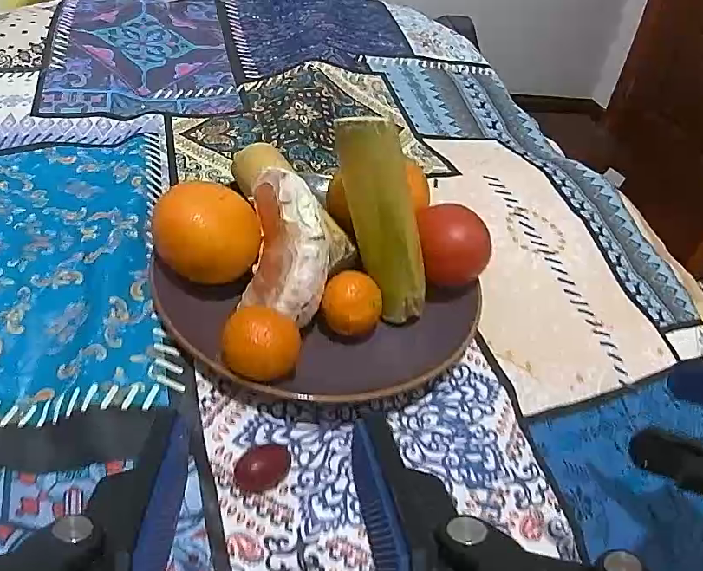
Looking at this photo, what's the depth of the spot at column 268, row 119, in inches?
Maybe 18.0 in.

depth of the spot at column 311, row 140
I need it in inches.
17.2 in from the camera.

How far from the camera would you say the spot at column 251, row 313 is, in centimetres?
24.2 cm.

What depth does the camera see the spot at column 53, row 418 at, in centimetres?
Approximately 22.4 cm.

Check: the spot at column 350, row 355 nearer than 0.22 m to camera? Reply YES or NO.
NO

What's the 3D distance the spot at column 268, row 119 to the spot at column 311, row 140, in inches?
The distance is about 2.0 in.

